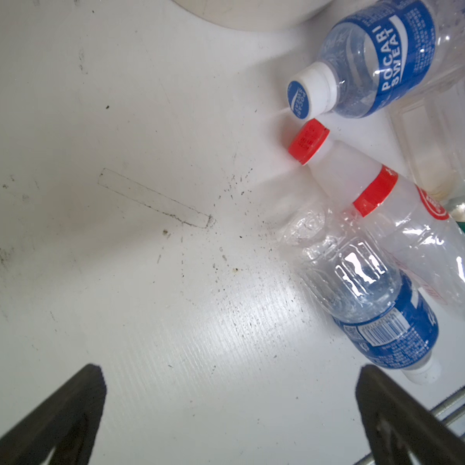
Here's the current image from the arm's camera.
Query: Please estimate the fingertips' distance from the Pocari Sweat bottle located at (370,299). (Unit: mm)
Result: 121 mm
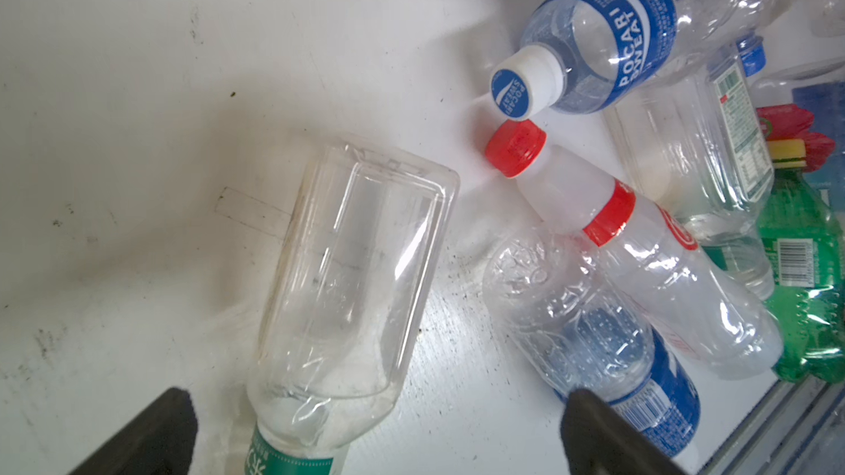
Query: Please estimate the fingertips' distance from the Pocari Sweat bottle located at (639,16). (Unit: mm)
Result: 198 mm
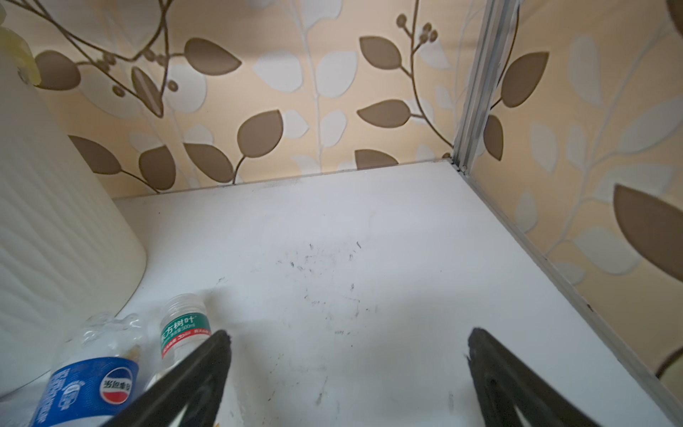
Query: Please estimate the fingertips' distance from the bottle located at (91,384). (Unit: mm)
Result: 238 mm
